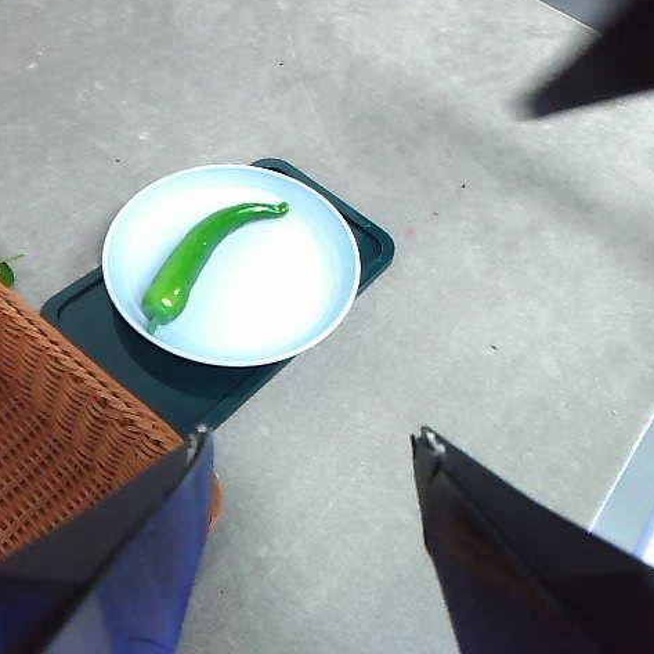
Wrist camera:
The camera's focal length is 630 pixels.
Question: Does the plate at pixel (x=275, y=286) appear on the right-hand side relative to the gripper?
Answer: no

Question: how far forward must the claw go to be level with the woven basket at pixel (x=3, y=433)
Use inches. Tell me briefly.
Answer: 9.6 in from the fingertips.

Question: Please report the left/right offset of the glossy pepper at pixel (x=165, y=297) from the gripper. Use inches. Tell me briefly.
Answer: Roughly 4.4 in to the left.

Question: how far ahead of the gripper tips is the plate along its axis
Use inches. Tell me briefly.
Answer: 15.0 in.

Question: Please estimate how far the glossy pepper lies ahead of the gripper tips along its pointing axis. Use inches. Tell me briefly.
Answer: Still 12.9 in.

Question: On which side, left or right, of the fingers is the woven basket? Tell me briefly.
Answer: left

